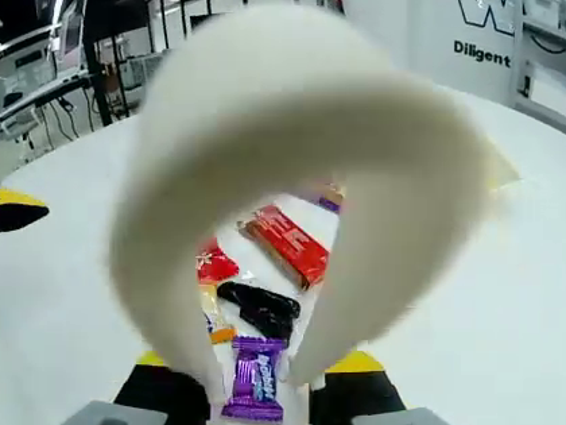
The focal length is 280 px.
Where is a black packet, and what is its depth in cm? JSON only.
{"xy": [259, 308], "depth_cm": 15.1}
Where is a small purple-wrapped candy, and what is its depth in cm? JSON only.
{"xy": [255, 378], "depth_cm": 12.1}
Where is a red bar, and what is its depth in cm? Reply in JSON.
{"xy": [282, 243], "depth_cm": 18.4}
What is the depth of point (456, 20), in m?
1.491
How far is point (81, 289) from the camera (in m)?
0.181
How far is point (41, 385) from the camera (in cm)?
11.4
